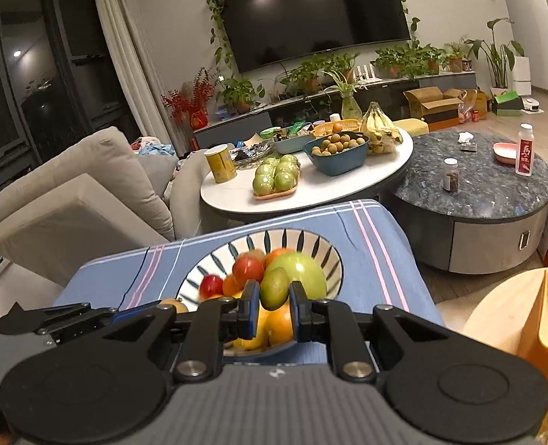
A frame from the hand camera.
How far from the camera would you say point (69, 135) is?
Roughly 1503 millimeters.
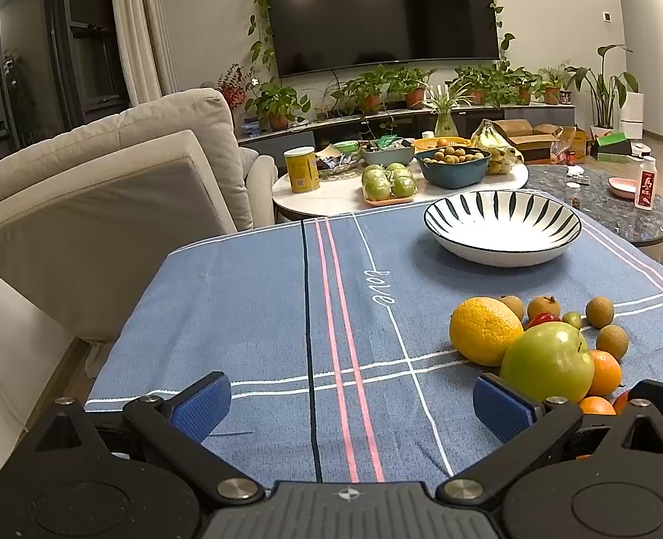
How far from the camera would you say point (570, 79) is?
Roughly 2418 millimeters.
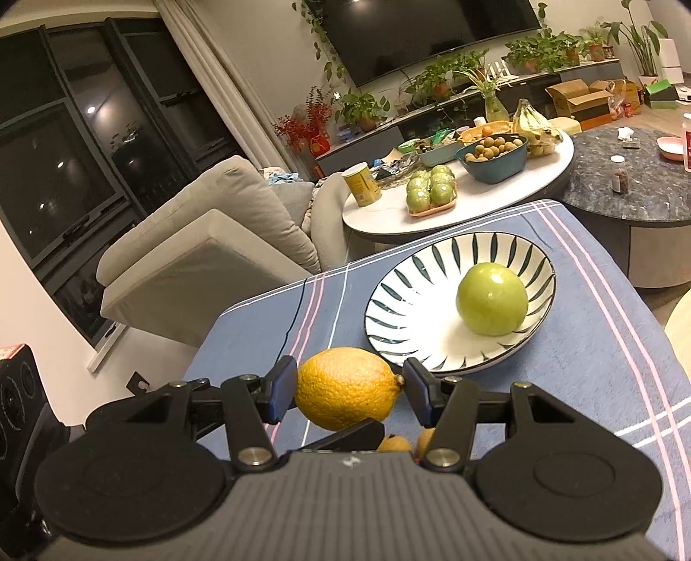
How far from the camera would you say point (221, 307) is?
Roughly 752 millimeters.
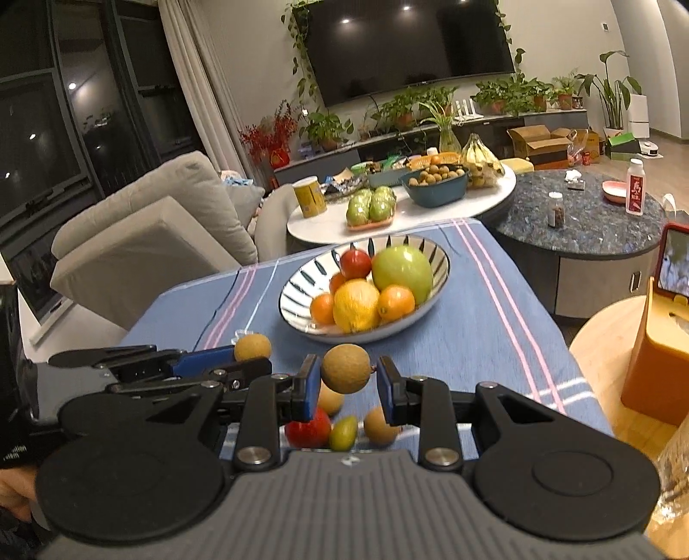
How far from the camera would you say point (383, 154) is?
Roughly 2328 millimeters.
